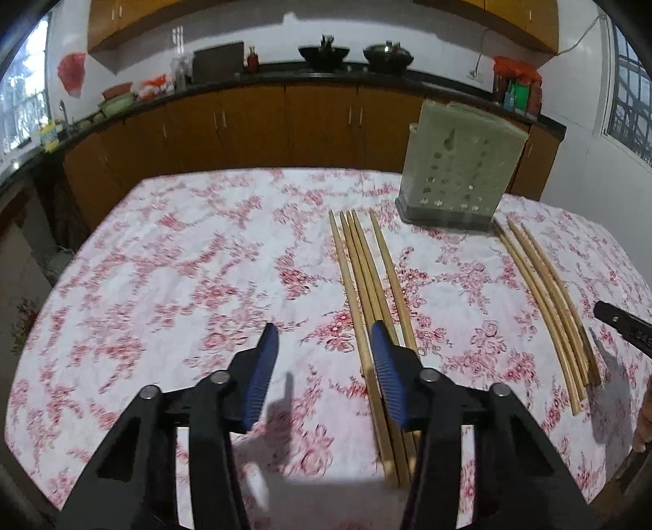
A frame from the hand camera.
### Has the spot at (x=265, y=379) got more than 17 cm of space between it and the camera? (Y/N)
N

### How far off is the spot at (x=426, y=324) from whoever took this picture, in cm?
18.5 cm

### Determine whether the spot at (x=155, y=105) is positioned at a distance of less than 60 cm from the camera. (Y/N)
N

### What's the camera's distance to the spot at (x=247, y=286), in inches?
8.2 in

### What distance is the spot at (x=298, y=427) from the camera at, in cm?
12.9 cm

